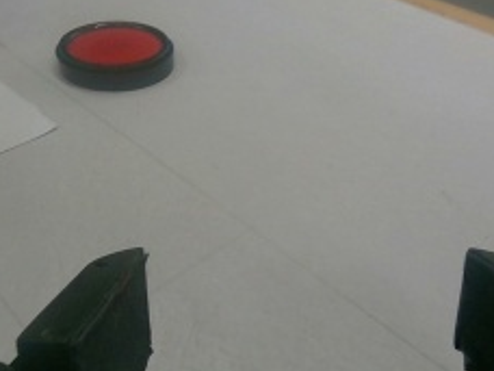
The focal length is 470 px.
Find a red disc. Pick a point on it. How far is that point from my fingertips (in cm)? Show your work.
Where the fingertips would meet: pixel (298, 289), depth: about 11.2 cm
Red disc: pixel (105, 46), depth: about 28.1 cm
Ahead = object depth - fingertip depth = 28.1 - 11.2 = 16.9 cm
Right of the fingertips: about -10.2 cm
Down from the fingertips: about -13.3 cm
Total distance = sqrt(ahead^2 + right^2 + down^2) = sqrt(16.9^2 + (-10.2)^2 + (-13.3)^2) = 23.8 cm
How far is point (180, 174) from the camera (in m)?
0.22
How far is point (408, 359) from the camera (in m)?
0.16
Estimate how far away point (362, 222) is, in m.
0.21
